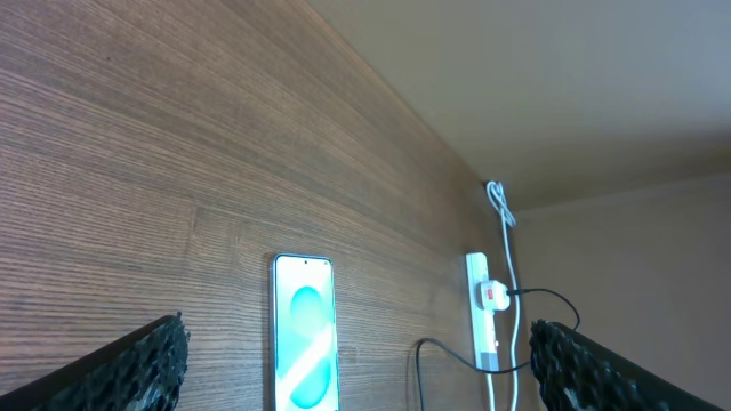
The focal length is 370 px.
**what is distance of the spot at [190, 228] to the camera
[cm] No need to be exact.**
25 centimetres

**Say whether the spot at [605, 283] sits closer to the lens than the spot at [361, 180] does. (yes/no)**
no

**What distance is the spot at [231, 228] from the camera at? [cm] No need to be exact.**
27 centimetres

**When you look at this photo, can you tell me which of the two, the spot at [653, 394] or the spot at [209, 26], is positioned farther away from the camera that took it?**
the spot at [209, 26]

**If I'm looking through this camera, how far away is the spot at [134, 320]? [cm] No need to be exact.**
21 centimetres

